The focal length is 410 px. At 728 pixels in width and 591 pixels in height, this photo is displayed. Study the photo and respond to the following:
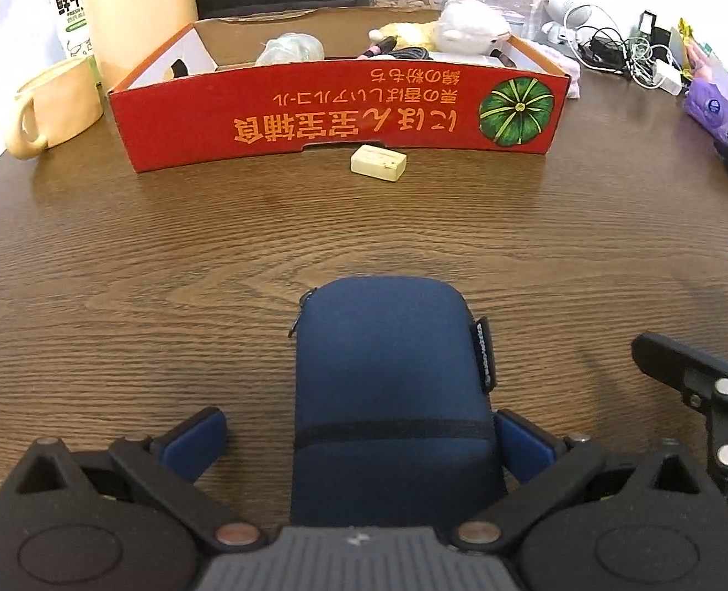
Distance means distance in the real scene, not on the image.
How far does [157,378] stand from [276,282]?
0.075 m

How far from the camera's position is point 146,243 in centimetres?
22.2

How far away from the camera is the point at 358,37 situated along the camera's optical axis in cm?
40.6

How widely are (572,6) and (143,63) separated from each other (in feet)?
2.099

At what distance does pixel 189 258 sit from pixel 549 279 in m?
0.196

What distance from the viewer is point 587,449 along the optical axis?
8.5 cm

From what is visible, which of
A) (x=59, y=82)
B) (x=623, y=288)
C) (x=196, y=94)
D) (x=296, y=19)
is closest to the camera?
(x=623, y=288)

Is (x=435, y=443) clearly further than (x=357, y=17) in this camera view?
No

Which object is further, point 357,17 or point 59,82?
point 357,17

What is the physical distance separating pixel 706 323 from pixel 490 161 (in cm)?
18.9

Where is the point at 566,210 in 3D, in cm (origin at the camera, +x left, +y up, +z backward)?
(-13.5, 5.8, -24.9)

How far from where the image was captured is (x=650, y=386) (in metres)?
0.164

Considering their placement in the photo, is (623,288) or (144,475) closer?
(144,475)

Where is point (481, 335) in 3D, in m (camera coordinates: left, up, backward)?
(-0.043, -0.014, -0.146)

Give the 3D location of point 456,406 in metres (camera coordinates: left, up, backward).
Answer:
(-0.030, -0.036, -0.128)

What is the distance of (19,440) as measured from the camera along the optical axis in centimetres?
13.8

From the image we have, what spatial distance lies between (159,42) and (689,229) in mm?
558

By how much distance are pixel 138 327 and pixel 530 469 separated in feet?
0.593

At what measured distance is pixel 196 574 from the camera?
0.046 metres

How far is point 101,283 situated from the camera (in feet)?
0.660

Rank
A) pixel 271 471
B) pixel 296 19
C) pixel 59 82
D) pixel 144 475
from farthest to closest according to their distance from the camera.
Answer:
pixel 296 19 → pixel 59 82 → pixel 271 471 → pixel 144 475

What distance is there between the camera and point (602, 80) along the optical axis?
492 millimetres

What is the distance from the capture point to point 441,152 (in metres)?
0.287
